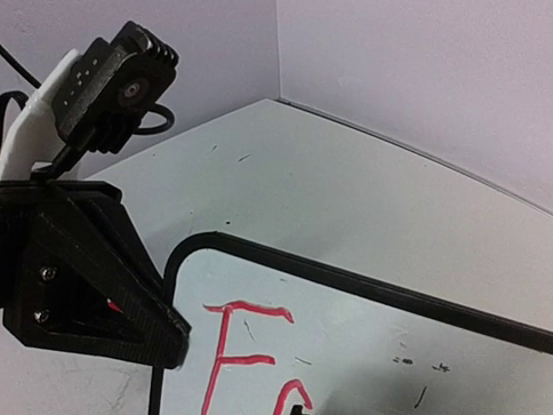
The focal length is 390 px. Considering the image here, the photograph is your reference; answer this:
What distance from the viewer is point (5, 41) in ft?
1.35

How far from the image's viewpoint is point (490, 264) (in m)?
0.38

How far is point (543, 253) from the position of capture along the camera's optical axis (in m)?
0.39

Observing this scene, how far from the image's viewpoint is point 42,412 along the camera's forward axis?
26.3 cm

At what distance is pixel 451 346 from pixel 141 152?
0.63m

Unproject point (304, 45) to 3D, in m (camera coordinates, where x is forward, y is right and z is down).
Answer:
(0.710, 0.054, -0.310)

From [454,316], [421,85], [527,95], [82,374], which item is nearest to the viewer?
[454,316]

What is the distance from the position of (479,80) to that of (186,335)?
1.733ft

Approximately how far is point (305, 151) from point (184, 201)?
0.669ft

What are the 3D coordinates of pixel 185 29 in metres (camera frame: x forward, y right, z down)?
(0.609, -0.151, -0.303)

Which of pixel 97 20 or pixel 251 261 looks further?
pixel 97 20

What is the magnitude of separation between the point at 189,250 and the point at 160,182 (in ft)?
1.40

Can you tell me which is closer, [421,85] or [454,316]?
[454,316]

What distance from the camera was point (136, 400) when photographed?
0.28 m

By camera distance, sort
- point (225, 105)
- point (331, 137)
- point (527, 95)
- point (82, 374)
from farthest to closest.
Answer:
point (225, 105)
point (331, 137)
point (527, 95)
point (82, 374)

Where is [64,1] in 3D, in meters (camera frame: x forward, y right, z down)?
(0.448, -0.293, -0.294)

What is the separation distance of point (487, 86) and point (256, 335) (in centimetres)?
51.6

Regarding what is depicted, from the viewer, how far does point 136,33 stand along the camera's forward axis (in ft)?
0.45

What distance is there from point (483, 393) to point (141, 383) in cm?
27.9

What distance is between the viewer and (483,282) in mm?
364

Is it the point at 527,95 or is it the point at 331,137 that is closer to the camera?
the point at 527,95

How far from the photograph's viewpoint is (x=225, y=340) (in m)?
0.13

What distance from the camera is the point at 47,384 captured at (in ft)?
0.93
